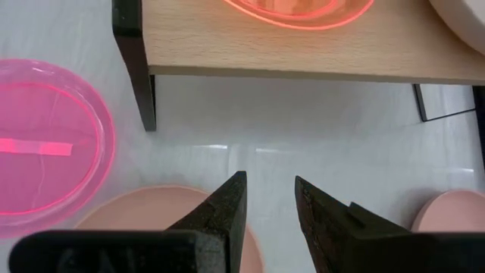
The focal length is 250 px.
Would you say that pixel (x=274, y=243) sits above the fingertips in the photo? no
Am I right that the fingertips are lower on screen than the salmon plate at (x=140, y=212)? no
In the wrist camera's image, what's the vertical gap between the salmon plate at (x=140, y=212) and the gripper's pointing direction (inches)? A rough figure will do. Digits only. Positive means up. -4
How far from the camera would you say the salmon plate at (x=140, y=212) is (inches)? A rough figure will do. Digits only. 9
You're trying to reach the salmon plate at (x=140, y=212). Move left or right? left
